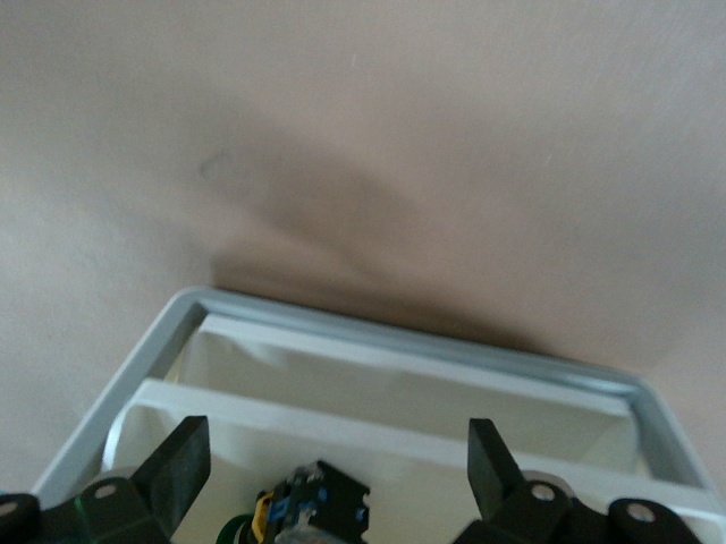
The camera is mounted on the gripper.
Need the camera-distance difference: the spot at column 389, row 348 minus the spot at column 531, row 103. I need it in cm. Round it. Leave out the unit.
7
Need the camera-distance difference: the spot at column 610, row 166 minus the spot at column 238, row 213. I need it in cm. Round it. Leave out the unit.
-4
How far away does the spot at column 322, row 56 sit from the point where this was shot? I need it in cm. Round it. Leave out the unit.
18
